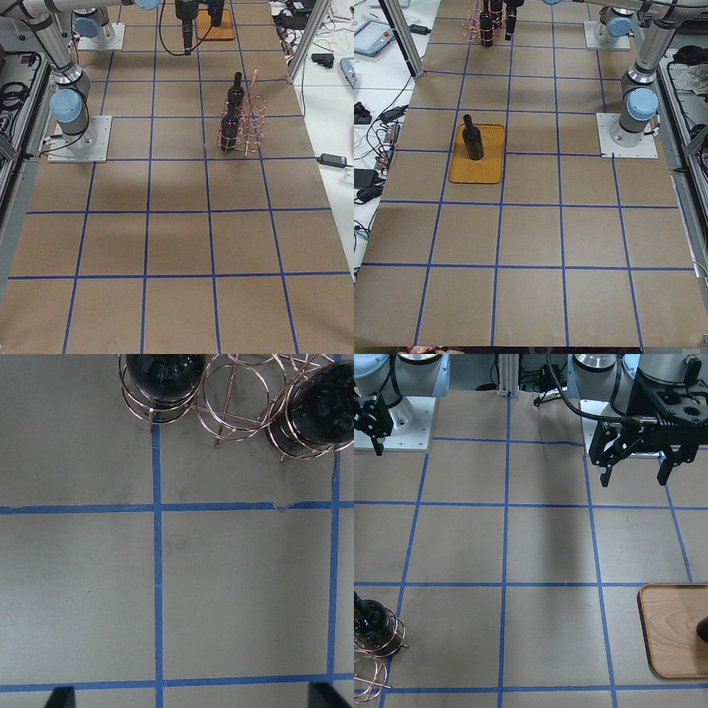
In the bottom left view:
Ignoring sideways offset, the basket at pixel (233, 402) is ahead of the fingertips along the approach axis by 34.6 centimetres.
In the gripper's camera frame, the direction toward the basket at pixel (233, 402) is up.
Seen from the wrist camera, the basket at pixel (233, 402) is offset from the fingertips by 8.0 centimetres to the right.
